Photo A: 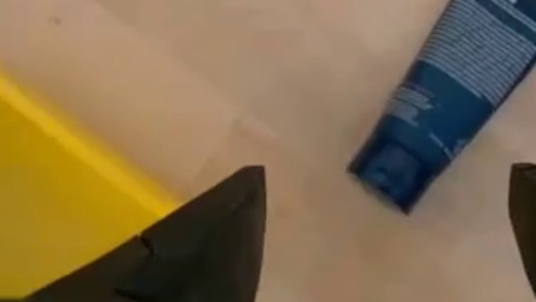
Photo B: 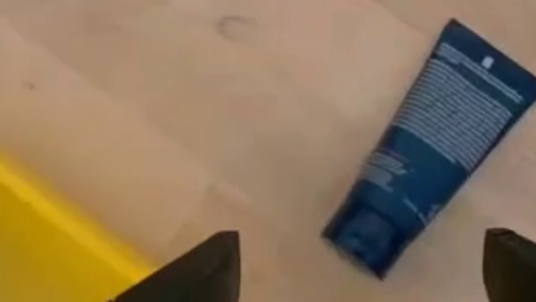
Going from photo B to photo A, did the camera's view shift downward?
yes

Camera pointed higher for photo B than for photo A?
yes

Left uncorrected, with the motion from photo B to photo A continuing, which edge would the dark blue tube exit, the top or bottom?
top

